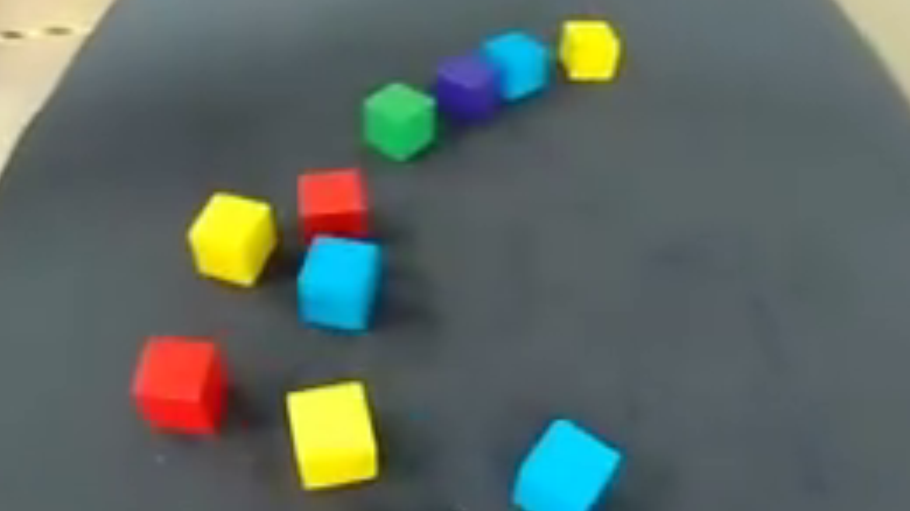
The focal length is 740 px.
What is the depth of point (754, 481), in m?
0.316
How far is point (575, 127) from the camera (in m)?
0.464
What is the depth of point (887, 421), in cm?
34.0
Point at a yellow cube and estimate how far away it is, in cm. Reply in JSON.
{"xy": [330, 421], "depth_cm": 28.5}
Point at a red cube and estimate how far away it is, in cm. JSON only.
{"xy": [183, 372], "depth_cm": 29.2}
